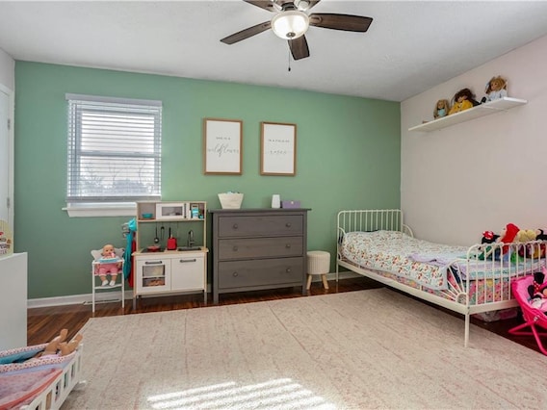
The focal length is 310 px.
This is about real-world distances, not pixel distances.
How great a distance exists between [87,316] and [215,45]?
10.2ft

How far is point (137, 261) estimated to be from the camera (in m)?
3.49

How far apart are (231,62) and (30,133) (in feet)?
7.94

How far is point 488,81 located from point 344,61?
5.51 feet

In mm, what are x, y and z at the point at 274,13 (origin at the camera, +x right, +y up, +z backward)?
(15, 1559, -2519)

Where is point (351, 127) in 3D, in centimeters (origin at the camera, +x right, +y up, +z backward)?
(122, 120, -475)

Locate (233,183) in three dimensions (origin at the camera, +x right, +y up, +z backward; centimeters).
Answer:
(-54, 30, -425)

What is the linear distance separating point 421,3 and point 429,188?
2667 millimetres

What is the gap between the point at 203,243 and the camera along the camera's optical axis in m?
4.12

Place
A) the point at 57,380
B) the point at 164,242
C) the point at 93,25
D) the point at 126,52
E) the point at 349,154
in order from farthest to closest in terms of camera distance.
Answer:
the point at 349,154 > the point at 164,242 > the point at 126,52 > the point at 93,25 > the point at 57,380

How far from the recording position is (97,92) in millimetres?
3767

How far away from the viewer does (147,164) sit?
3.94 meters

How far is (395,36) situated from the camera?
9.57 feet

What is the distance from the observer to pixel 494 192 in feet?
11.3

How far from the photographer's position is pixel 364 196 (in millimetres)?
4834

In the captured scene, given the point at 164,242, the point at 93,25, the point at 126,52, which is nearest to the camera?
the point at 93,25

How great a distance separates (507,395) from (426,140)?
3.48 m

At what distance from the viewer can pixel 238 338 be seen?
8.83 ft

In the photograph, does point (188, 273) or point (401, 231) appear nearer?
point (188, 273)

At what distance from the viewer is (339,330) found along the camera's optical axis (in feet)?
9.24

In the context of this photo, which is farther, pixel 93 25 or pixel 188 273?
pixel 188 273

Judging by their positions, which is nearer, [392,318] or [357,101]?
[392,318]

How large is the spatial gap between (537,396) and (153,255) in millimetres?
3464
